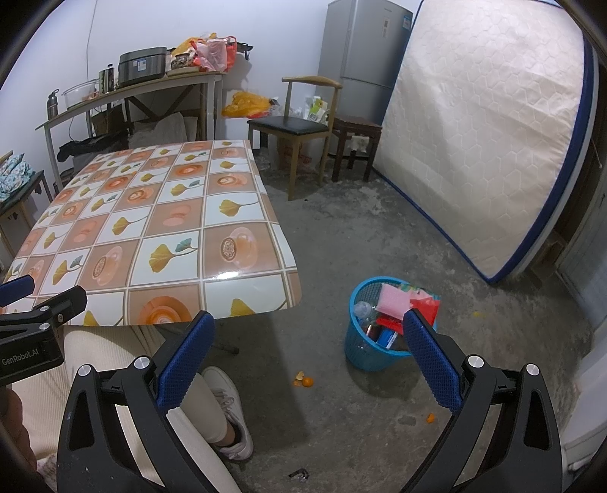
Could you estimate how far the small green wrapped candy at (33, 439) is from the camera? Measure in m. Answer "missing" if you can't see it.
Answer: missing
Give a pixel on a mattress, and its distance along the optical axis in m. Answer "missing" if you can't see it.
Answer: (478, 144), 0.941 meters
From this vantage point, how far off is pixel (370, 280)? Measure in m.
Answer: 0.630
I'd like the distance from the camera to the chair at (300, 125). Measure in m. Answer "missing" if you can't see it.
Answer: 1.175
